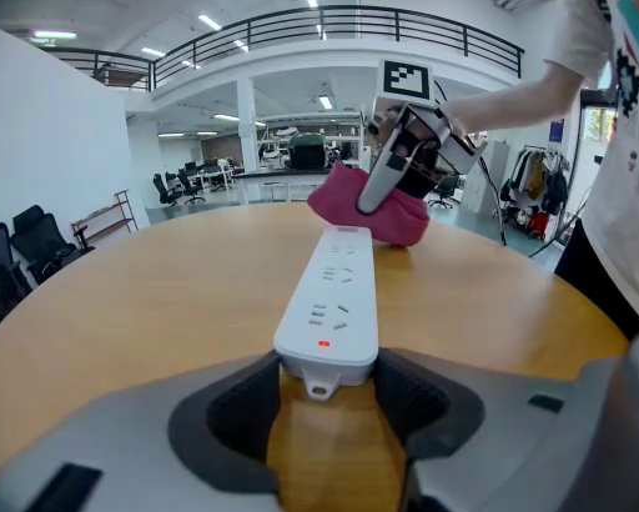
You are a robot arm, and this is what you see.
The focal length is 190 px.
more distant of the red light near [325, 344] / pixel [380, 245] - Pixel [380, 245]
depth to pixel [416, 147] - 17.8 cm
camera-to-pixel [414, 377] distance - 6.3 cm
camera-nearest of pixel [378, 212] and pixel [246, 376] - Pixel [246, 376]
